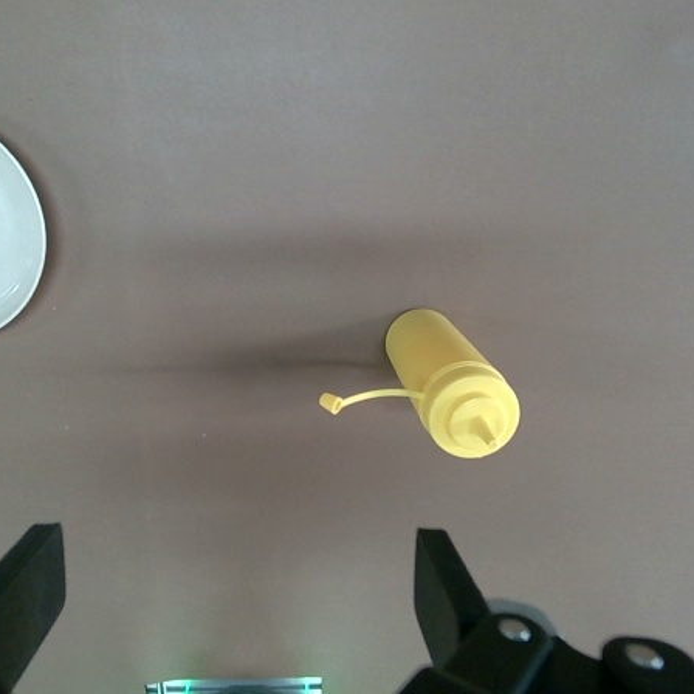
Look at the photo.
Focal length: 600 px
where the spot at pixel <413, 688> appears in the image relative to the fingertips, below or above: below
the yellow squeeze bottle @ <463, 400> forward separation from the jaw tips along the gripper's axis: 22.3 centimeters
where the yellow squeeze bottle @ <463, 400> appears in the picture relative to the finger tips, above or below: above
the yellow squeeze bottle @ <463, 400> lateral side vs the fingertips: right
